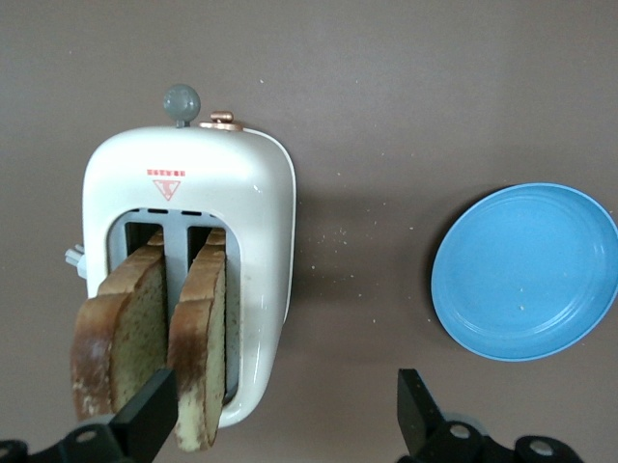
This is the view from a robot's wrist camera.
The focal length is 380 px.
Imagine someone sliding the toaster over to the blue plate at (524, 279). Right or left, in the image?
right
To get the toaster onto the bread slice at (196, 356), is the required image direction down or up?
down
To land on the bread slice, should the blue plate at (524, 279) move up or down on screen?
down
